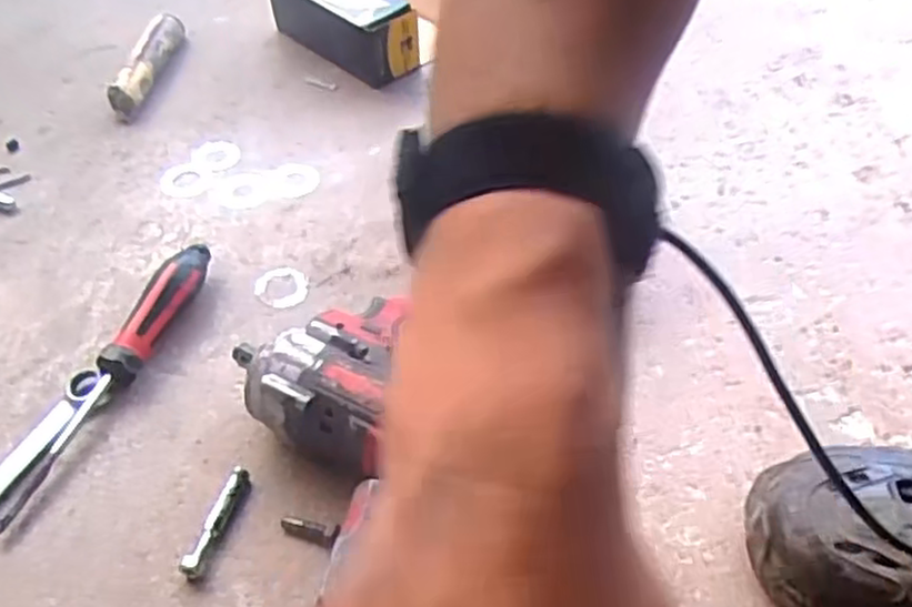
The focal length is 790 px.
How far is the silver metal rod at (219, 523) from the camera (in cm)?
46.7
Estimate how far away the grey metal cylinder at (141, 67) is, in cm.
77.9
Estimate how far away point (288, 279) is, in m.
0.602
